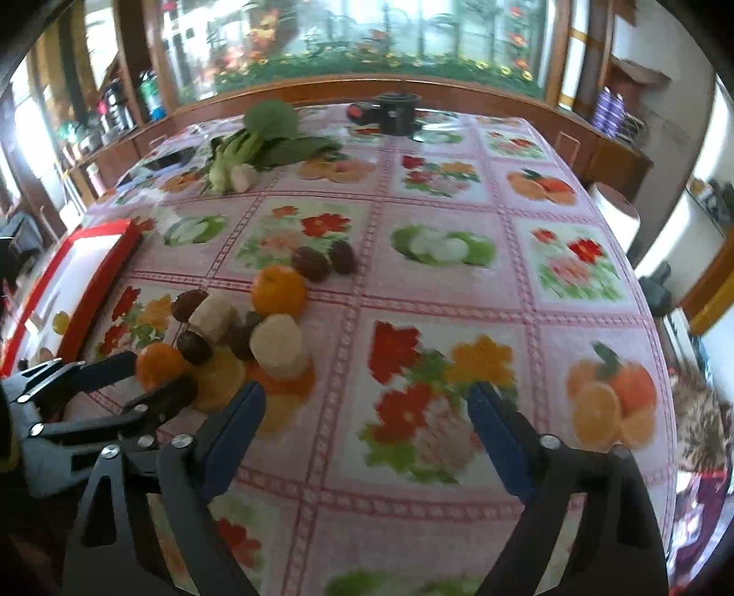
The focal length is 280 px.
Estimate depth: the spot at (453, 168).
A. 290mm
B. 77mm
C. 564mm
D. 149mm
A
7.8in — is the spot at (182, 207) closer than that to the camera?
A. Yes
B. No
B
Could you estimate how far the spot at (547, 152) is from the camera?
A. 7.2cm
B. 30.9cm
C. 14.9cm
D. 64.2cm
B
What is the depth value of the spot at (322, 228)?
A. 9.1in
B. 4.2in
A
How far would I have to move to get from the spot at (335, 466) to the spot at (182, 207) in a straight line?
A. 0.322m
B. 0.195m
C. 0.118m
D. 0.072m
A
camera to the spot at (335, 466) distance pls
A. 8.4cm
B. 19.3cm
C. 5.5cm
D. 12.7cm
D
